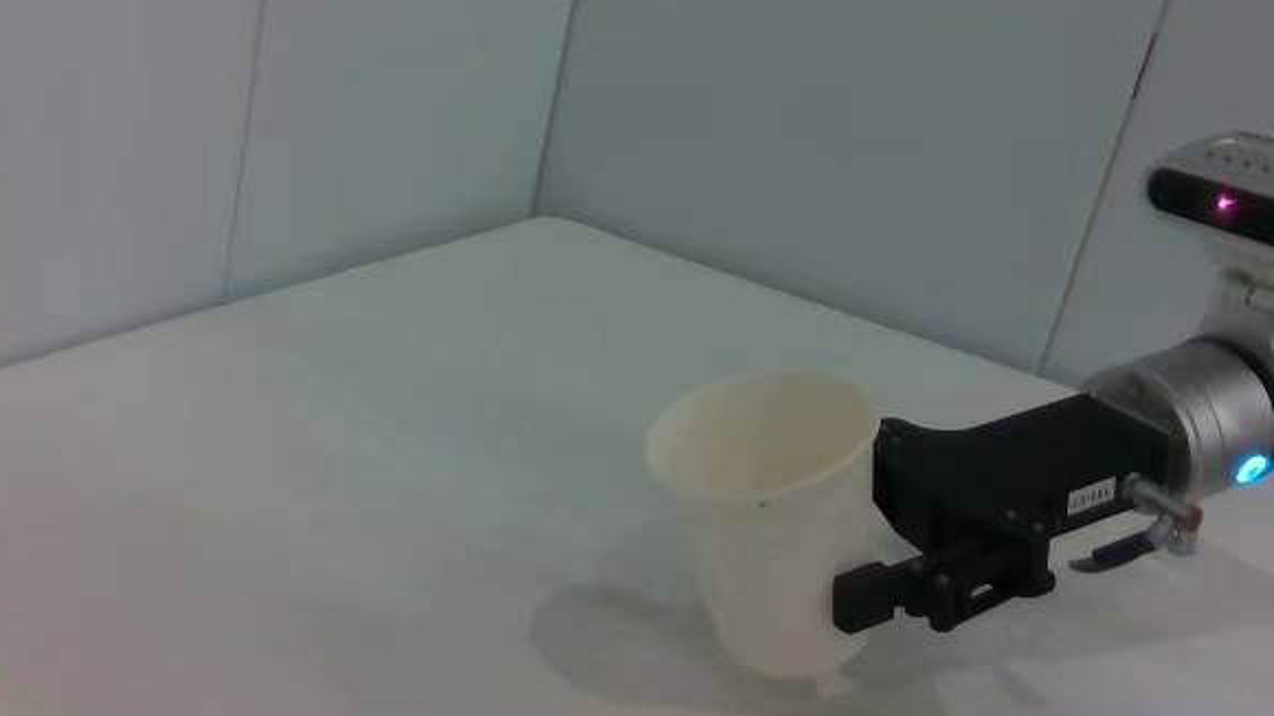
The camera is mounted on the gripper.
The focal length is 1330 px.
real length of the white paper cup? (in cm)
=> About 10.0 cm
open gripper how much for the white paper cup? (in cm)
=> About 6.1 cm
